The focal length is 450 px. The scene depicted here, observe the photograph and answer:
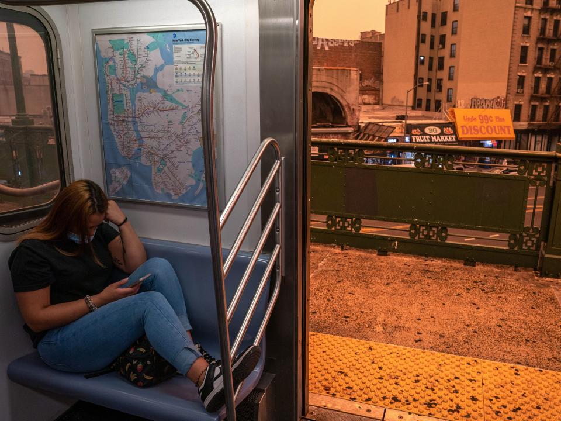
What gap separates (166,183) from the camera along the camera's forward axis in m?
2.86

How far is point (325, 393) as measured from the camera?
3076 mm

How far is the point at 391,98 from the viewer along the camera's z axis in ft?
125

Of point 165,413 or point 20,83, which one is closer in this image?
point 165,413

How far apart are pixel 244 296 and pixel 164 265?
512 mm

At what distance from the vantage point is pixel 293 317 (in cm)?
265

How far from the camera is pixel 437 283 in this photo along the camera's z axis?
502 cm

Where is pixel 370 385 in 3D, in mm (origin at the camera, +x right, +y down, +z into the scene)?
(637, 1230, 3150)

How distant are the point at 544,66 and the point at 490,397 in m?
50.8

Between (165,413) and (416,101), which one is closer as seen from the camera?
(165,413)

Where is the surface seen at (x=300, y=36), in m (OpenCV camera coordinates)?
(0.10, -0.89, 2.28)

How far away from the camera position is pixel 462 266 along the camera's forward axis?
5.50 m

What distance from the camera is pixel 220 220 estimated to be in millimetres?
1628

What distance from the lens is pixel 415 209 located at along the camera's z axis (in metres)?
5.61

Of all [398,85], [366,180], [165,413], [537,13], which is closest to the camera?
[165,413]

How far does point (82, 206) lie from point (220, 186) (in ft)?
2.51

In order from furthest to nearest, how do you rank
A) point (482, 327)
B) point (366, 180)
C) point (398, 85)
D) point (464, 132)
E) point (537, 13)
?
point (537, 13) > point (398, 85) > point (464, 132) > point (366, 180) > point (482, 327)

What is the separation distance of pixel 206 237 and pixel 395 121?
1378 inches

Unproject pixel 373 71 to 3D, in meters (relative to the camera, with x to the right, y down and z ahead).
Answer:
(7.22, -10.87, 34.84)

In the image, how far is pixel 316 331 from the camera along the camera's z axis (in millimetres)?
3941

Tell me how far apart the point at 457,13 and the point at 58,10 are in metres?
44.8

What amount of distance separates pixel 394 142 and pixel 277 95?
355 cm

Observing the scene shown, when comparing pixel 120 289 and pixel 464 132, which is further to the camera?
pixel 464 132
